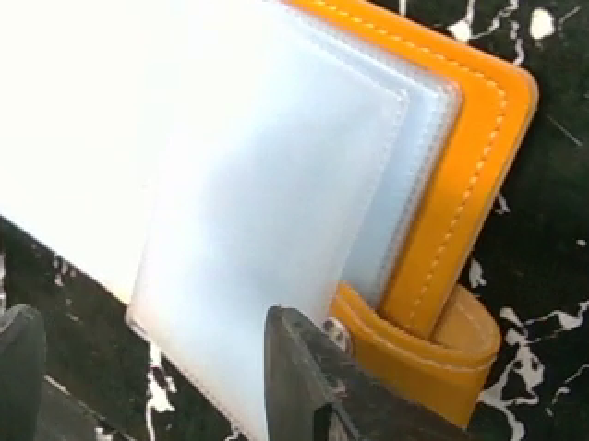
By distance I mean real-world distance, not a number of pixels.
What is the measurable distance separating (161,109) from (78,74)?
0.03 meters

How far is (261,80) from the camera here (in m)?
0.16

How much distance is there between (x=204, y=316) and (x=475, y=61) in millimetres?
86

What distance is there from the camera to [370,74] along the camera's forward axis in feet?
0.47

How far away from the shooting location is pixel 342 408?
93 millimetres

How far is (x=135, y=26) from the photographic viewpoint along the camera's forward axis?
0.595 ft

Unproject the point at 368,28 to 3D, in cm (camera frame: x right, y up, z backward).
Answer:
(1.3, 3.5, -14.8)

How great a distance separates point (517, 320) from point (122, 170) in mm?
99

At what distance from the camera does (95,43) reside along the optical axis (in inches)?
7.50

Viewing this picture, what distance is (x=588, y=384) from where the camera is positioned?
149 mm

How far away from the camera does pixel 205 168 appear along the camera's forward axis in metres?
0.18

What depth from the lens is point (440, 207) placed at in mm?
144

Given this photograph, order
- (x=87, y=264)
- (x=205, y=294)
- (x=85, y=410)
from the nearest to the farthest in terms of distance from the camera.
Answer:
(x=205, y=294), (x=87, y=264), (x=85, y=410)

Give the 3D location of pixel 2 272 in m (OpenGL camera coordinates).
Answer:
(-0.102, -0.018, -0.270)

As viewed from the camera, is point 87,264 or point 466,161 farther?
point 87,264

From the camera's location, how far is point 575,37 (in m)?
0.13

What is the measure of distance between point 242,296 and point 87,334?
0.09 metres

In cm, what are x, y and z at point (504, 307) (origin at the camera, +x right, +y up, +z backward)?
(3.9, -1.6, -15.5)

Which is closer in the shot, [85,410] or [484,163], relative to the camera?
[484,163]

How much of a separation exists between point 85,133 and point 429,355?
107 millimetres

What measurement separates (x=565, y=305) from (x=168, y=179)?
90 millimetres

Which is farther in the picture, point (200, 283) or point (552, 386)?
point (200, 283)

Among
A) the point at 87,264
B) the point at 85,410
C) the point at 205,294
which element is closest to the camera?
the point at 205,294
